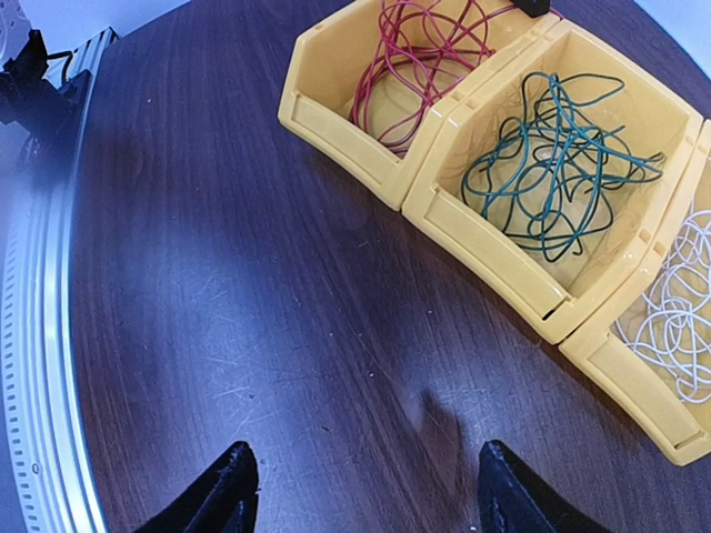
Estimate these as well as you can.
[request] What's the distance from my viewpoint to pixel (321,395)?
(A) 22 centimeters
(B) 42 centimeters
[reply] A
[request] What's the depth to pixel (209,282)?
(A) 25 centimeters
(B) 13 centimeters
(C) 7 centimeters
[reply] A
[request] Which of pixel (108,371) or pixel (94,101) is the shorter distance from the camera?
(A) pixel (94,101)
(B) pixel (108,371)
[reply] B
